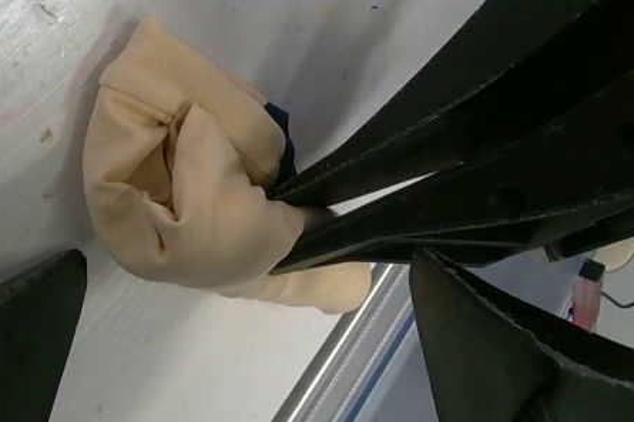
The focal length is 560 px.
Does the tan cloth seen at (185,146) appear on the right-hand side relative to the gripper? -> no
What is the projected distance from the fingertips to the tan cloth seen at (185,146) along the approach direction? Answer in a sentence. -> The along-axis distance from the fingertips to the tan cloth seen at (185,146) works out to 18 mm.
